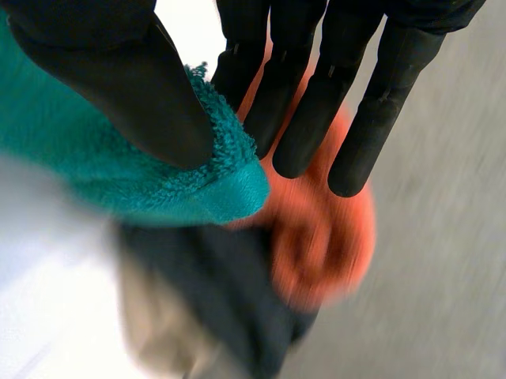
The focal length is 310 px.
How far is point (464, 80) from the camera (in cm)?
51.0
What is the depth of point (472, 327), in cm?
70.1
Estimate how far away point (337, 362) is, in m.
0.86
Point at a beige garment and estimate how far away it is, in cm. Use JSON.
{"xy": [169, 343], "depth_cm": 24.5}
